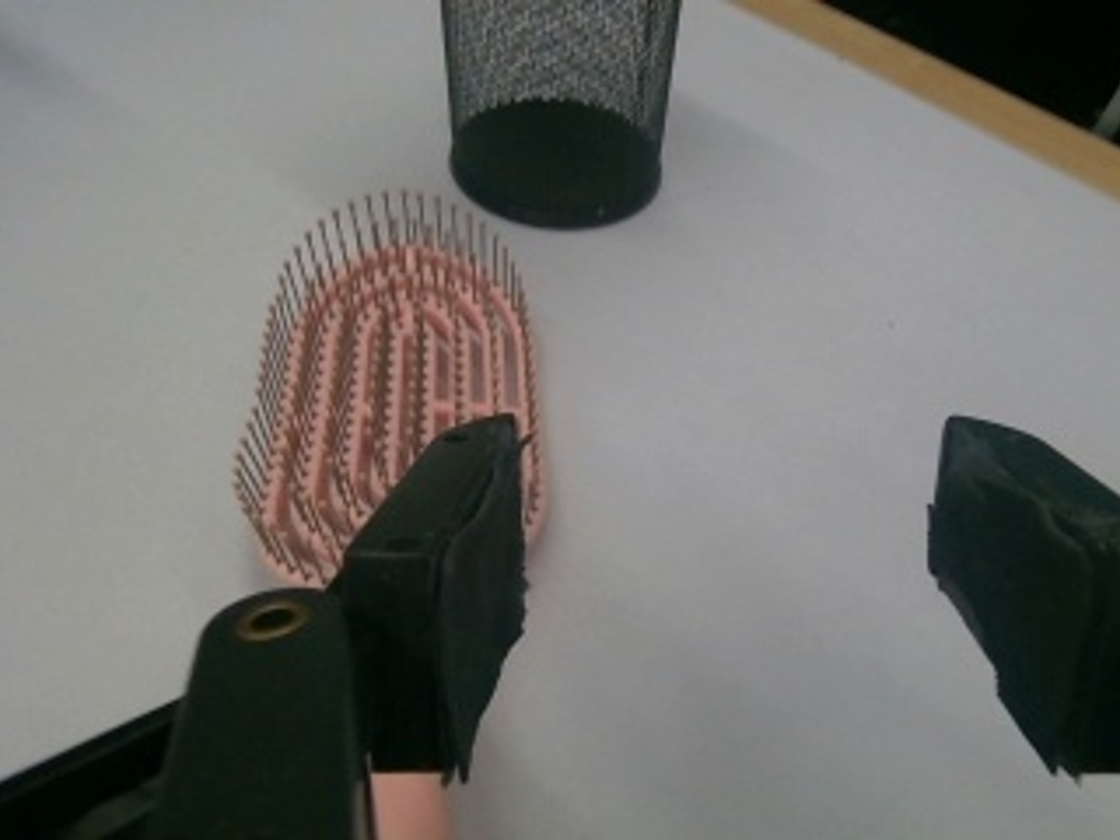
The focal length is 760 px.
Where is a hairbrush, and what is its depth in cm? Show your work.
Position in the image: (393, 334)
Edge pixels: (257, 399), (532, 368)
Apparent size = sqrt((532 - 257)^2 + (399 - 368)^2) = 277 px
Actual size: about 7.8 cm
Distance from the camera = focal length * actual size / apparent size = 760 * 7.8 / 277 = 21.4 cm
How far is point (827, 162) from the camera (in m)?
0.338
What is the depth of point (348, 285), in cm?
23.5
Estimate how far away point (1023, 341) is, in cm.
27.8
